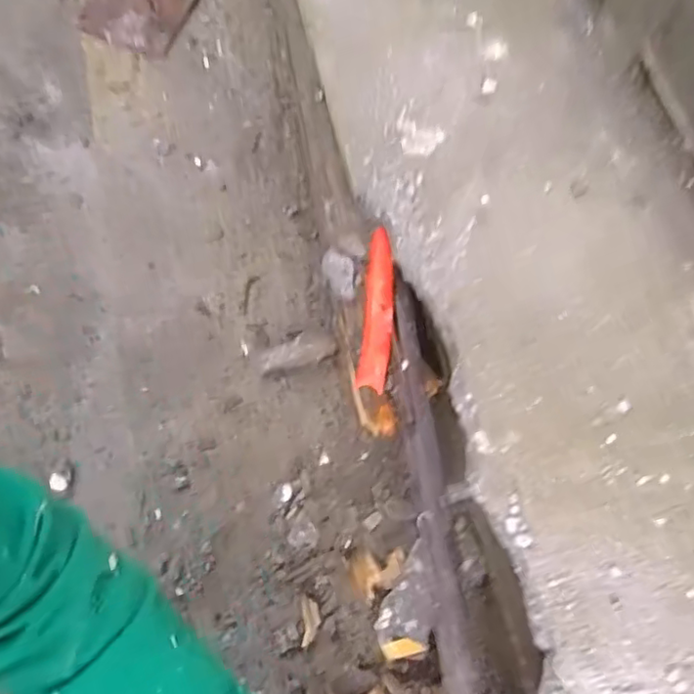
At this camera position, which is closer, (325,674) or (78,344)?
(325,674)

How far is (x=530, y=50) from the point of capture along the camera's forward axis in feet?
1.83

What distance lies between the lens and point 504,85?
53.6 cm

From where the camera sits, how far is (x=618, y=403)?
422mm

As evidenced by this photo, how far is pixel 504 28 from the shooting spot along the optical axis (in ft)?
1.85

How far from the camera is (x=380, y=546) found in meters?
0.51

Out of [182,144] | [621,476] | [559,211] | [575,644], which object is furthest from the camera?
[182,144]

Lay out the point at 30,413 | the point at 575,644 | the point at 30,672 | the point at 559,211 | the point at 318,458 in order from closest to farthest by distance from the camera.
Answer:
the point at 30,672
the point at 575,644
the point at 559,211
the point at 318,458
the point at 30,413

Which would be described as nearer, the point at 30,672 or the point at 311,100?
the point at 30,672

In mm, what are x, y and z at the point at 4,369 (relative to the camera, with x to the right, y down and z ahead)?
(-356, 24, 642)

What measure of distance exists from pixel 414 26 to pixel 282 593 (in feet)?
1.65

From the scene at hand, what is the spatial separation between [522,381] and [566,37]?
13.65 inches

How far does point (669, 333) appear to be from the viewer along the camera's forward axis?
447mm

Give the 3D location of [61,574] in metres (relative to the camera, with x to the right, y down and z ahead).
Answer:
(-0.142, 0.113, 0.307)

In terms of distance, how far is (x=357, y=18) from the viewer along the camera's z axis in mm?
549

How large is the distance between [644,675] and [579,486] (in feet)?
0.36

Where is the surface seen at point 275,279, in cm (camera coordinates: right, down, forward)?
(-7.2, -6.8, 62.1)

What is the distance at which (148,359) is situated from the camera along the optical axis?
1.896ft

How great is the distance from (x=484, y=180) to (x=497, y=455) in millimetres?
223

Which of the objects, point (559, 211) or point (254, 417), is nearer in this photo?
point (559, 211)

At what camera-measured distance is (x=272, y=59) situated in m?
0.73

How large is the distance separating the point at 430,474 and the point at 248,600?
0.614ft

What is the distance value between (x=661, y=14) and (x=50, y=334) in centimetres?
63.3
